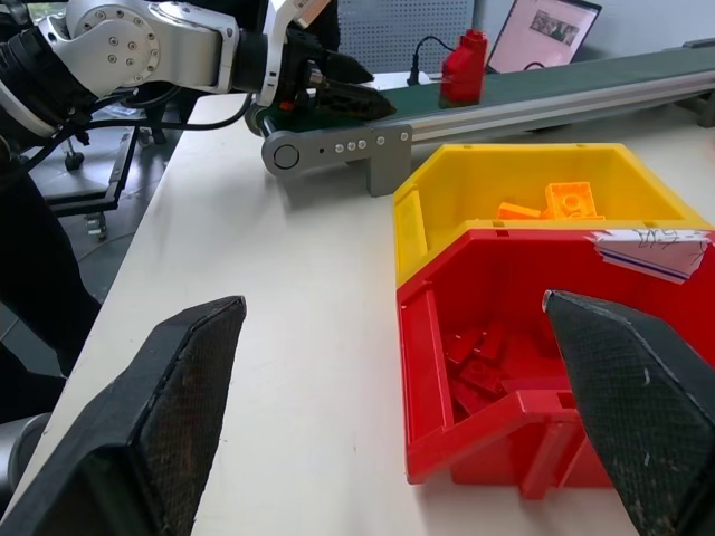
**Question:** Camera distance of the spot at pixel (646, 332) (centimetres)? A rough figure will do. Say it as you would aloud.
**Answer:** Seven centimetres.

**Question:** How far off is the spot at pixel (692, 222) from whoever took this picture (centimetres)? A rough figure will do. Say it as you would aloud.
**Answer:** Twenty-three centimetres.

**Question:** The spot at pixel (315, 162) — depth (centimetres)? A rough figure will do. Say it as you would aloud.
**Answer:** Thirty-eight centimetres.

**Question:** Estimate the camera's range to the spot at pixel (125, 295). (in centimetres) A rough figure will do. Say it as you would aloud.
**Answer:** Thirty-two centimetres.

